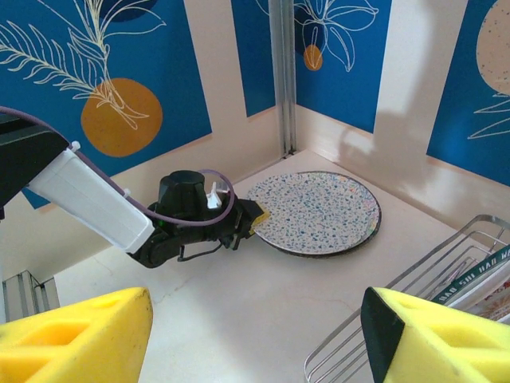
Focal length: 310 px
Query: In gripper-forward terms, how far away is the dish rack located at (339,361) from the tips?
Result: 22.5 cm
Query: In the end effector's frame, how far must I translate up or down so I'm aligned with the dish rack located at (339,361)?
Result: Down 35.1 cm
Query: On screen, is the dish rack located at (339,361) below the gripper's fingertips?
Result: Yes
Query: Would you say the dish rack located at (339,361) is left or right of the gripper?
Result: Right
